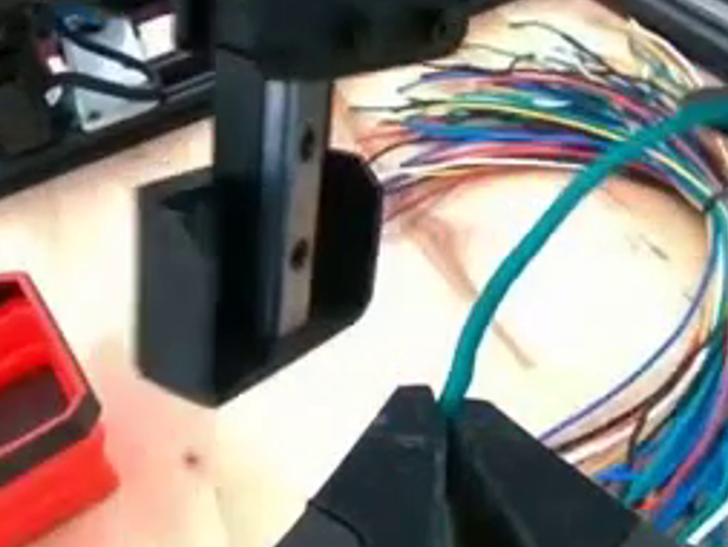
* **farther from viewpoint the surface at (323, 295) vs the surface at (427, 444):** The surface at (323, 295)
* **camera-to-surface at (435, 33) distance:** 6.0 in
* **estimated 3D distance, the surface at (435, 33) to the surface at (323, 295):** 2.4 in
